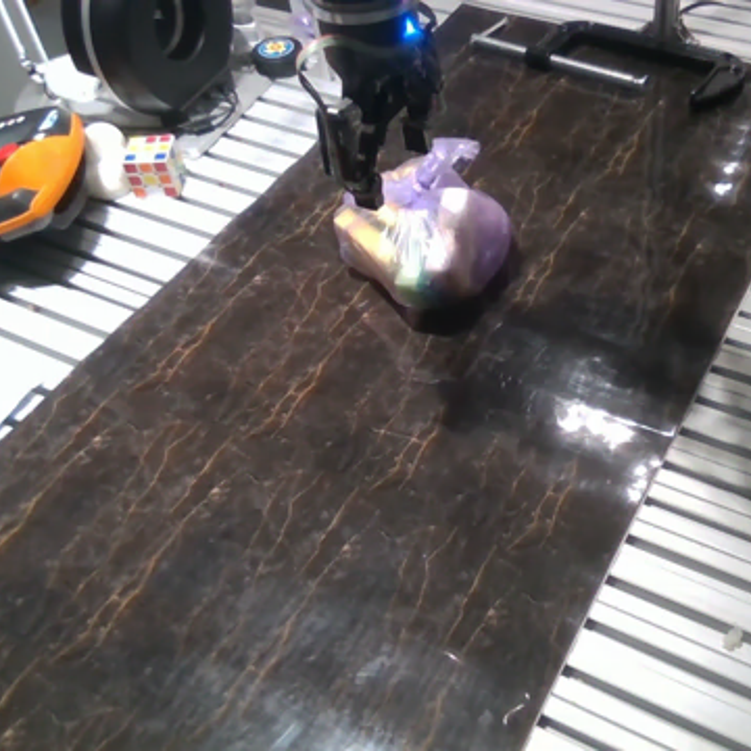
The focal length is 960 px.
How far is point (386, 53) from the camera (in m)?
0.710
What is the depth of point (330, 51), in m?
0.717
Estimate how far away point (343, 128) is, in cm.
72.0
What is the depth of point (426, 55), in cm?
79.5
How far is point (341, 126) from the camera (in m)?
0.719
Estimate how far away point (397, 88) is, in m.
0.772
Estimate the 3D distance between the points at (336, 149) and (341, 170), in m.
0.020
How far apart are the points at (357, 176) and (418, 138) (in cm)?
10.4
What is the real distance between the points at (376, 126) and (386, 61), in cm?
5.6
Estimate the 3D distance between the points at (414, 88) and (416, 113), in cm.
4.7
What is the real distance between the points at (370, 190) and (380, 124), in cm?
5.8
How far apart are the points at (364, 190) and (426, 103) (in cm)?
10.1
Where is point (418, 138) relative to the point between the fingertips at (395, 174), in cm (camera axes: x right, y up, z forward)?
1.8, 3.5, 1.7
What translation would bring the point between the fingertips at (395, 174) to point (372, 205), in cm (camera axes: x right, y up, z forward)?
-1.5, -3.3, -3.4
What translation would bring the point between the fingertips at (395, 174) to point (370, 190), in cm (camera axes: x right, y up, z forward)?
-1.5, -2.3, -4.5
